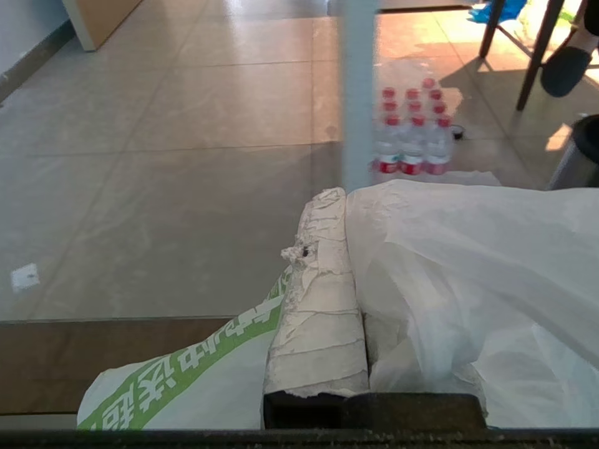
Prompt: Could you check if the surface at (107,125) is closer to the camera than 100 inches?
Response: Yes.

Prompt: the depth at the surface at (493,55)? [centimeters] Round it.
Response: The depth is 167 centimeters.

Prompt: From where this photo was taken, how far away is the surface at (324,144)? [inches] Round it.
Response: Around 51 inches.

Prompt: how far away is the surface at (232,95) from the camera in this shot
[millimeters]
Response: It's roughly 1551 millimeters from the lens.

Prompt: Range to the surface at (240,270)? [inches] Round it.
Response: It's roughly 38 inches from the lens.

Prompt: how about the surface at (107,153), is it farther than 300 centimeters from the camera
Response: No.

